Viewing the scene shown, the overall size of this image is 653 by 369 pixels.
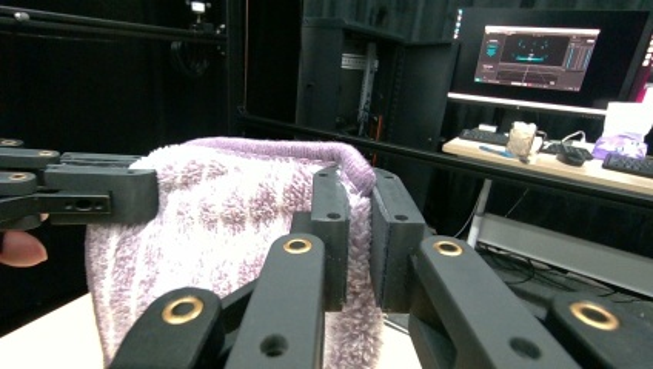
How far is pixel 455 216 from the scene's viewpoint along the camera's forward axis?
1940mm

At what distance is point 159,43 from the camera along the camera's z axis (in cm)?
119.1

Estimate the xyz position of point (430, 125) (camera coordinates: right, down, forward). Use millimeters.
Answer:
(468, -264, 1496)

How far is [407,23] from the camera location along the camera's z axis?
1.890 m

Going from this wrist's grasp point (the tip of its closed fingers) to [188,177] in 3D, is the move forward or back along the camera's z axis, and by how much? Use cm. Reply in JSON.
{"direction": "forward", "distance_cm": 3.3}

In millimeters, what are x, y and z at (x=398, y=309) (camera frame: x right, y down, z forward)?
(18, 31, 81)

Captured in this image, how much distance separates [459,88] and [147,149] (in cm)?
128.6

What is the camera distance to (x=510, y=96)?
136.1 centimetres

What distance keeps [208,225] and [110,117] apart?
1208mm

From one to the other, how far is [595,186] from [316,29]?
114.8cm

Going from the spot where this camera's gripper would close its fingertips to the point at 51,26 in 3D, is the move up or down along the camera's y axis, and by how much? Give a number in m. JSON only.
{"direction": "up", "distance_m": 0.419}

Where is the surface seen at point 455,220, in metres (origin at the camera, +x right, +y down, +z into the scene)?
(0.752, 0.213, 1.946)

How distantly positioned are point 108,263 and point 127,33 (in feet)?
3.709

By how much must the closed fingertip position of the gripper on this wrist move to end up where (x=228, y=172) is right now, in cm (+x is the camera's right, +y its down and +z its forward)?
(-4.8, -1.1, 2.2)

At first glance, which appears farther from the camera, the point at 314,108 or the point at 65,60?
the point at 314,108

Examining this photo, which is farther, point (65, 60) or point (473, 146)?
point (473, 146)

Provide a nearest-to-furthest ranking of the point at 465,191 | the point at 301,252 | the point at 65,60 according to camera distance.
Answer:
the point at 301,252 < the point at 65,60 < the point at 465,191

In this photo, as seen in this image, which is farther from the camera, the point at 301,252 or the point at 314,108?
the point at 314,108

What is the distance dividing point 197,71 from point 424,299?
145.0 cm

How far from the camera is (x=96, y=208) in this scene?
135 mm

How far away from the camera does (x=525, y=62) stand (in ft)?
4.276

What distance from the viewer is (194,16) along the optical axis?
1268 mm

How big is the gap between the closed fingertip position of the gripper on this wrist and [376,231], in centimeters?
2.5

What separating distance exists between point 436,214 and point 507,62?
0.957 m

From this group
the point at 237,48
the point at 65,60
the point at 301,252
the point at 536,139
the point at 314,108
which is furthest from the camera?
the point at 314,108

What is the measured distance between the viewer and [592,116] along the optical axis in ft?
4.110

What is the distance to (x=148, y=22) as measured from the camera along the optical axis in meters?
1.143
